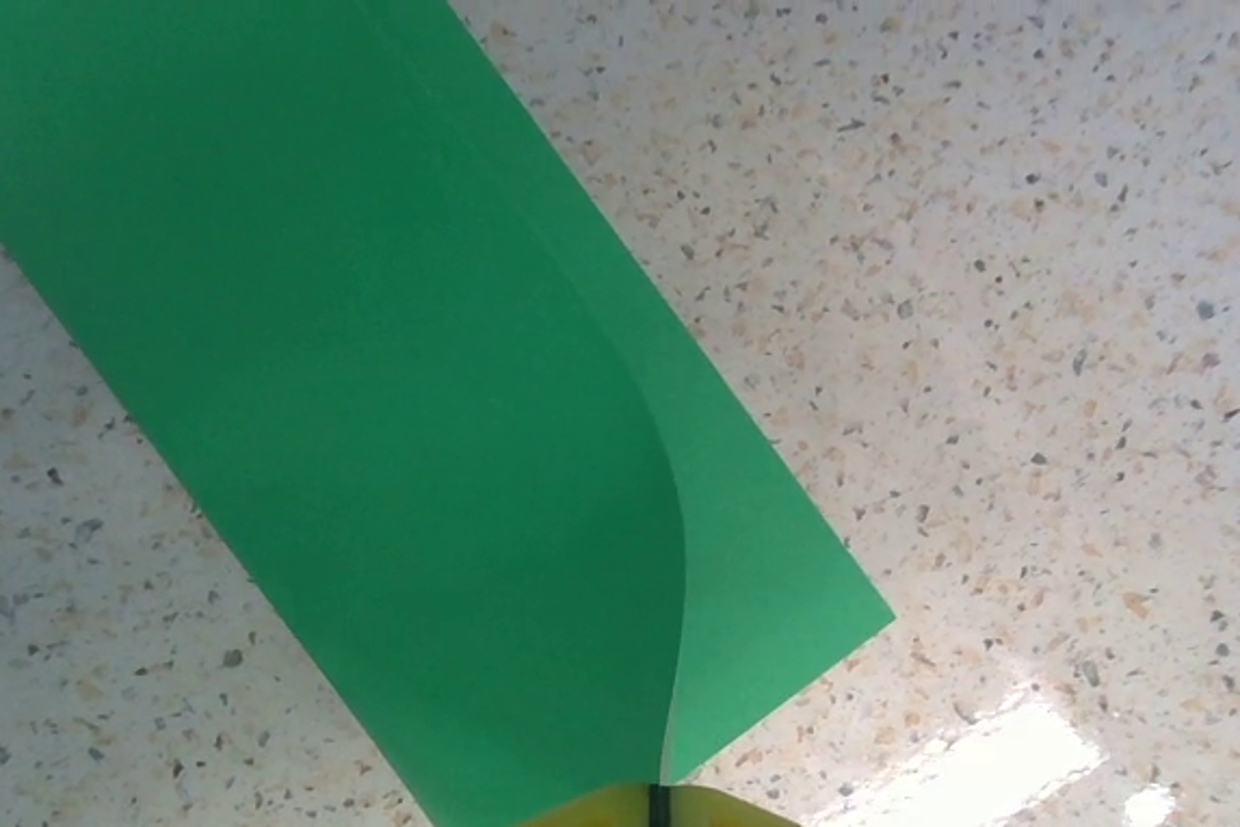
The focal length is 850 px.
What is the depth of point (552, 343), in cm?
16.4
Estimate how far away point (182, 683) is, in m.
0.159
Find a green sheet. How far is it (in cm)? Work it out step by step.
Pixel: (295, 217)
Opposite edges: (190, 488), (583, 193)
Apparent size = √((583 - 190)² + (488 - 193)²) = 491 px
Real size ≈ 9.4 cm
Distance = focal length · real size / apparent size = 850 · 9.4 / 491 = 16.3 cm
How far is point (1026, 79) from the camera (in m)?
0.169
